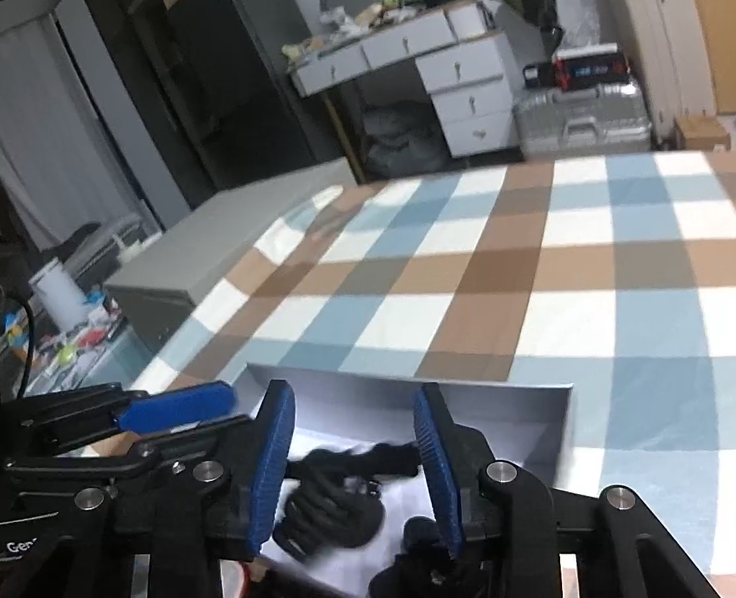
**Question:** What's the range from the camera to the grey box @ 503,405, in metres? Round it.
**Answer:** 0.16

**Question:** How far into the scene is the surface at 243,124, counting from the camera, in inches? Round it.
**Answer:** 79

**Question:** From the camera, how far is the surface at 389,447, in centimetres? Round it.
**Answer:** 20

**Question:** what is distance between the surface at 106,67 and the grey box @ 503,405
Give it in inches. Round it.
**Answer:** 127

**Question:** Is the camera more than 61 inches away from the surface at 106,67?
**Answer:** yes

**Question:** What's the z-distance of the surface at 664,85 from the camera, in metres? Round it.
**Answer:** 1.01

